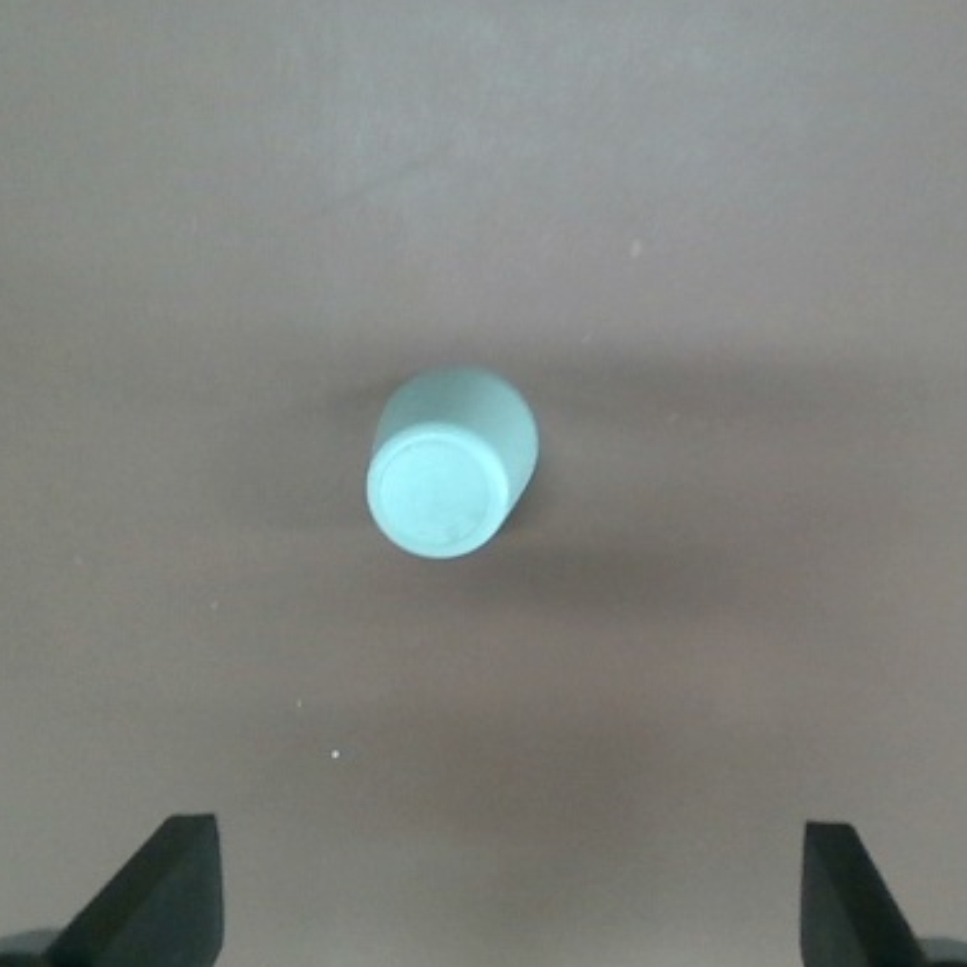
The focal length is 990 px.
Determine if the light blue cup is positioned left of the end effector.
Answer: Yes.
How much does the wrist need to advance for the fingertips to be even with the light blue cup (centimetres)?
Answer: 22.1
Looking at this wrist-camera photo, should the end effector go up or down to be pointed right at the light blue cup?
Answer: up
